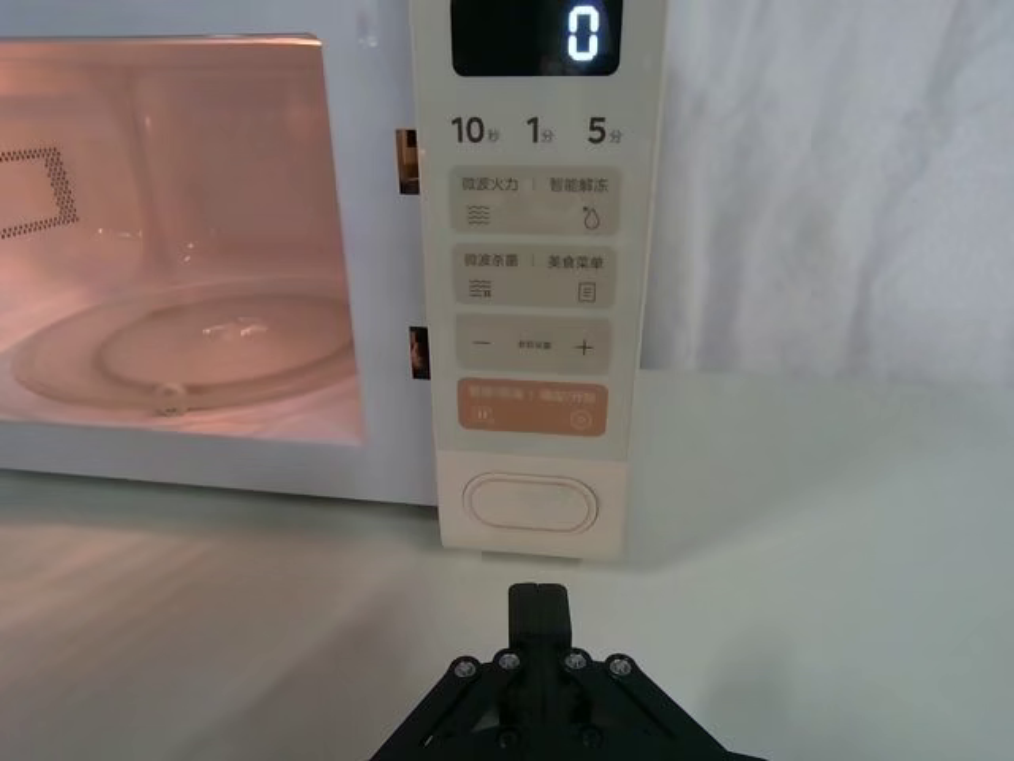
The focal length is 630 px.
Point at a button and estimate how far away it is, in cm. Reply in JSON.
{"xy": [531, 503], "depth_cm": 26.4}
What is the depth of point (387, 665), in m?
0.241
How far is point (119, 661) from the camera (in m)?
0.241
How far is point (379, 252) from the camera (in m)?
0.227
